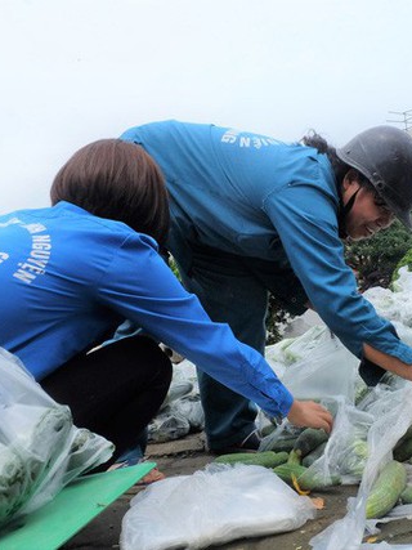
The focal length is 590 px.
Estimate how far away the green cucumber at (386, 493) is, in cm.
188.5
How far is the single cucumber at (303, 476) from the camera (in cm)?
212.8
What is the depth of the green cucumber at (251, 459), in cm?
228.9
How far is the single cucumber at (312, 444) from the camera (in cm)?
234.4
